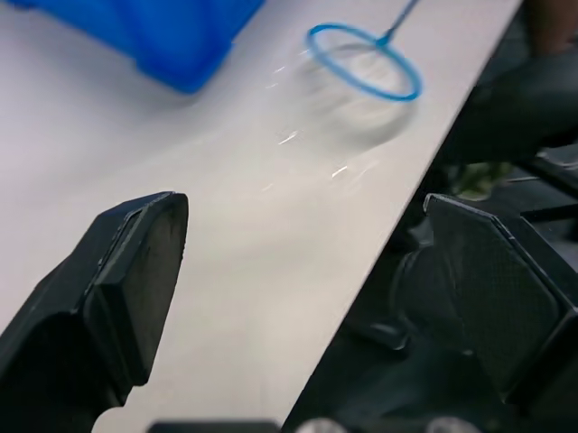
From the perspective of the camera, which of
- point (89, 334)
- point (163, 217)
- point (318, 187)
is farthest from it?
point (318, 187)

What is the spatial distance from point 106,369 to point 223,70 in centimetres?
19.9

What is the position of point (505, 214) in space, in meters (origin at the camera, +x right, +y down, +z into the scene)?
(0.047, 0.000, 0.072)

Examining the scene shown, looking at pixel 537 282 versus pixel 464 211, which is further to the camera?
pixel 464 211

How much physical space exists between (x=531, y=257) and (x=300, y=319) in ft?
0.372

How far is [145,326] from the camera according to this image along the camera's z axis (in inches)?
2.63

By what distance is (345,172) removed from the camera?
200mm

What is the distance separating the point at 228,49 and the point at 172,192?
153 millimetres

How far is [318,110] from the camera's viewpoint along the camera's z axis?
21.2cm

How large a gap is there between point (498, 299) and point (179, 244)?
7.5 centimetres

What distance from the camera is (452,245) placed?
0.082 m

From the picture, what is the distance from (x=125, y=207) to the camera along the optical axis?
75 mm

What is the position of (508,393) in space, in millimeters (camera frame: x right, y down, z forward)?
(42, 34, 63)

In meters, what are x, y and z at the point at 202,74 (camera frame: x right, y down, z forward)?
(-0.049, -0.083, 0.209)

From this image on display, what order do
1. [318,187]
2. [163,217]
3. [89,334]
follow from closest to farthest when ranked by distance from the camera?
[89,334], [163,217], [318,187]

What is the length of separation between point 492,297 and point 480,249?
10 mm

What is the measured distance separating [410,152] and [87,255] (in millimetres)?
184

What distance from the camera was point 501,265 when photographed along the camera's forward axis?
67 millimetres

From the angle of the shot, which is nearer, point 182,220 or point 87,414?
point 87,414

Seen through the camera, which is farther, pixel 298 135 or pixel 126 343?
pixel 298 135

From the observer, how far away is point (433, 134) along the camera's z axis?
20.7 cm

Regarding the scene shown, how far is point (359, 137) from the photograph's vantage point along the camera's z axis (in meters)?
0.210

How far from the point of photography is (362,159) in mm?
204
